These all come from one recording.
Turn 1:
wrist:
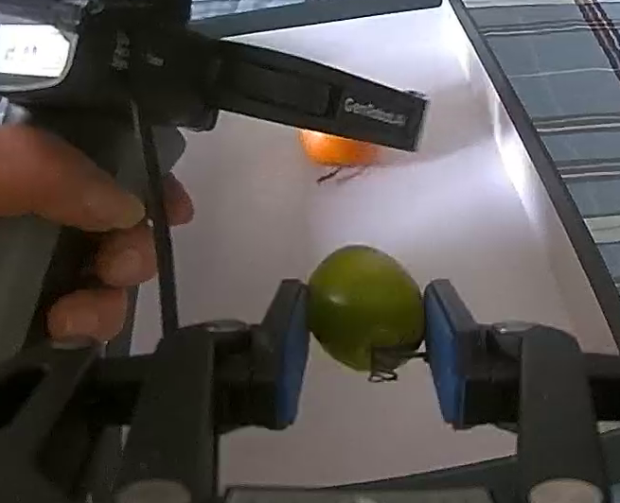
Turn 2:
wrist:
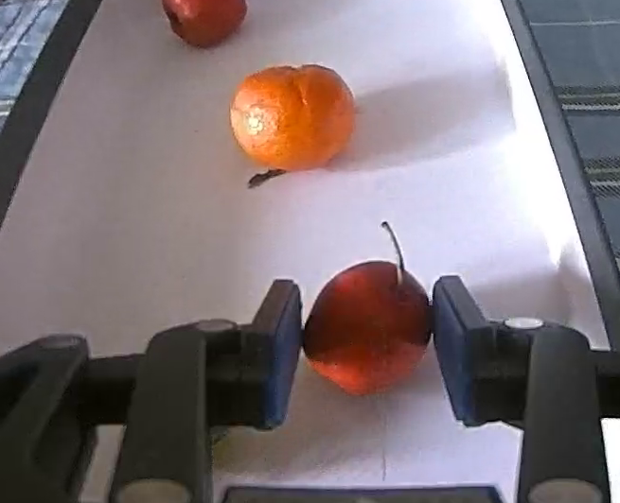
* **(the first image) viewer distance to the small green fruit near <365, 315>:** 13.7 centimetres
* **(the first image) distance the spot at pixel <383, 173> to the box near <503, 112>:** 6.5 centimetres
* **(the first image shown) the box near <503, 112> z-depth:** 32.1 centimetres
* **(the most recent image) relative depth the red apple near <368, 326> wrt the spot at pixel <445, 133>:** -10.0 centimetres
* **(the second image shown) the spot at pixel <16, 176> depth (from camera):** 22.2 centimetres
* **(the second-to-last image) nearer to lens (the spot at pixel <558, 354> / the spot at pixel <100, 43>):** the spot at pixel <558, 354>
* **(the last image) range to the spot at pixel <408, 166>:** 22.9 centimetres
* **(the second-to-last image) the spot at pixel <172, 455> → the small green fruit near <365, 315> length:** 7.3 centimetres
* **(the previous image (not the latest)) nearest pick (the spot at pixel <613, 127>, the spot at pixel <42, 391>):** the spot at pixel <42, 391>
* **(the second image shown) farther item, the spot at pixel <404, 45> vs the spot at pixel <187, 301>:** the spot at pixel <404, 45>
